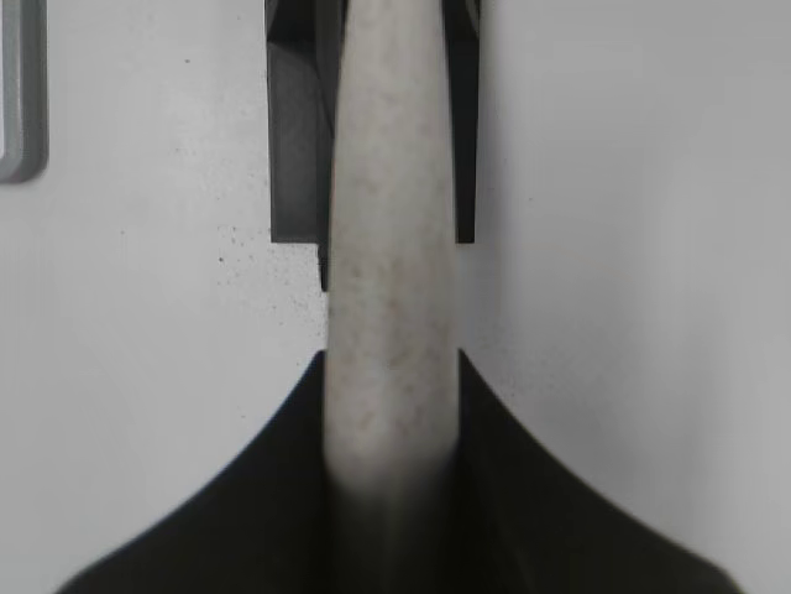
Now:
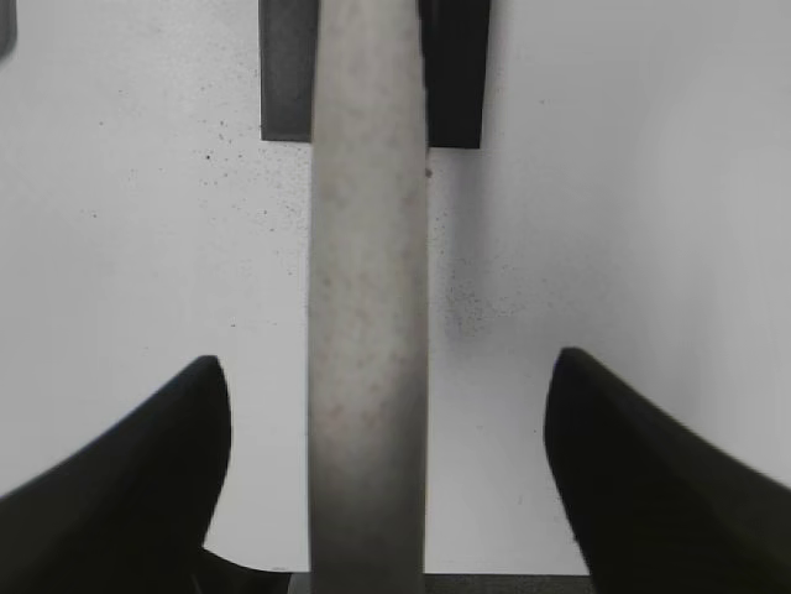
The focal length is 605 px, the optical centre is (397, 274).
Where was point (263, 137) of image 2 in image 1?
[272, 240]
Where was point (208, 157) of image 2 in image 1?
[221, 260]
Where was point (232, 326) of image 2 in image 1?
[245, 417]
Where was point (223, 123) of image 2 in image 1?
[235, 228]
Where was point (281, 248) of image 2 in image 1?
[290, 341]
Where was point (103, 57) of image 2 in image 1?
[126, 174]
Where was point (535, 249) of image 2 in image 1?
[533, 334]
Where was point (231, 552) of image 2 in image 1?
out of view
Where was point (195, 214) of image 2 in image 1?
[210, 312]
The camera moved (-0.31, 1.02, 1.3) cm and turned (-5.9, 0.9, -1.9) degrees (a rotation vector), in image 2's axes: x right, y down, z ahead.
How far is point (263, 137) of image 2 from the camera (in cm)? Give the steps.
Same point in image 1: (272, 240)
Lens distortion: small
With the camera's turn undone = (272, 240) rotated by (5.9, -0.9, 1.9) degrees = (263, 172)
Disparity in y = 172 - 137 = 35 px
Pixels from centre = 172 - 274 = -102 px
Depth = (focal length · move down - pixels from centre · move ahead) / disparity = (605 · 1.02 - (-102) · 1.3) / 35 = (617.1 - (-132.6)) / 35 = 749.7 / 35 = 21.4 cm
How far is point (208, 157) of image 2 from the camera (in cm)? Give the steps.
Same point in image 1: (221, 260)
Lens distortion: small
With the camera's turn undone = (221, 260) rotated by (5.9, -0.9, 1.9) degrees = (211, 191)
Disparity in y = 191 - 157 = 34 px
Pixels from centre = 191 - 274 = -83 px
Depth = (focal length · move down - pixels from centre · move ahead) / disparity = (605 · 1.02 - (-83) · 1.3) / 34 = (617.1 - (-107.9)) / 34 = 725 / 34 = 21.3 cm
